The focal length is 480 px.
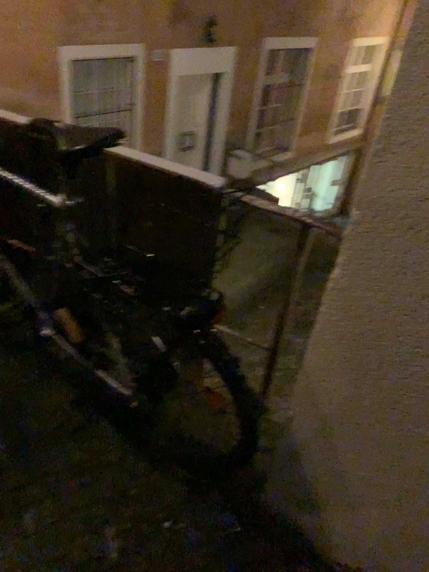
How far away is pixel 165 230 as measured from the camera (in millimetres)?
1487

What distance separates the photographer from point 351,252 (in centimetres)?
92

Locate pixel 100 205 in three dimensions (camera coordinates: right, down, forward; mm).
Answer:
(-369, -242, 1552)

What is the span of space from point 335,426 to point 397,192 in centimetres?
59

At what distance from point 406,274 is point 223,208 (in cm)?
57

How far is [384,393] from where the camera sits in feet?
3.32

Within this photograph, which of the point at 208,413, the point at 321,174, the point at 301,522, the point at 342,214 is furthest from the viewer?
the point at 208,413

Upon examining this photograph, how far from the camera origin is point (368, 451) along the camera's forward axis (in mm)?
1103

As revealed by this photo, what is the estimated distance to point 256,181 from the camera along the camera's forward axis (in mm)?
1206

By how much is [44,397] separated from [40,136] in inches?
35.8

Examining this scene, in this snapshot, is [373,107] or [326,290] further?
[326,290]

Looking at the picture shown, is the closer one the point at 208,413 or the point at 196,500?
the point at 196,500

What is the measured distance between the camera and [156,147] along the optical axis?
139cm

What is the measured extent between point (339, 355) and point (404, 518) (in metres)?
0.43

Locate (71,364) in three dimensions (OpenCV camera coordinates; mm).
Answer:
(-557, 331, 1864)

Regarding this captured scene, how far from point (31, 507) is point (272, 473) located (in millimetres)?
748

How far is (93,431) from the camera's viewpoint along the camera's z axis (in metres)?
1.63

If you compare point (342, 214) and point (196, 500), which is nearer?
point (342, 214)

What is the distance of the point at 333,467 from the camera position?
1212 mm

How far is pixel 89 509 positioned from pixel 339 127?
125 cm

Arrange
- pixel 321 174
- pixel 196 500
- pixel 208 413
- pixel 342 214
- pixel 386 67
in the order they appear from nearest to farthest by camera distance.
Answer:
1. pixel 386 67
2. pixel 321 174
3. pixel 342 214
4. pixel 196 500
5. pixel 208 413

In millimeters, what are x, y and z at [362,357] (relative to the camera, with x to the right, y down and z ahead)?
(317, 166, 1016)

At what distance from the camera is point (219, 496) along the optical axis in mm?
1493
